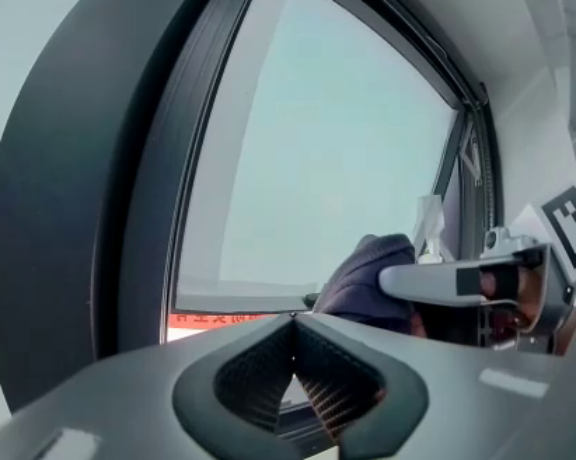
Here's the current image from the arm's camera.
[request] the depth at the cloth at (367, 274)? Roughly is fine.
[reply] 0.17 metres
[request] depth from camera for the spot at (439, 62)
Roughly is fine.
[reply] 0.39 metres
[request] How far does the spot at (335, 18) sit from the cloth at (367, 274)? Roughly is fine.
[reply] 0.55 metres
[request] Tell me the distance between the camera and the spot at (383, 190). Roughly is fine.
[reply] 0.57 metres
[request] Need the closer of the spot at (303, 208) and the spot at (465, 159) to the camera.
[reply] the spot at (303, 208)
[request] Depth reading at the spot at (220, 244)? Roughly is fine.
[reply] 0.43 metres
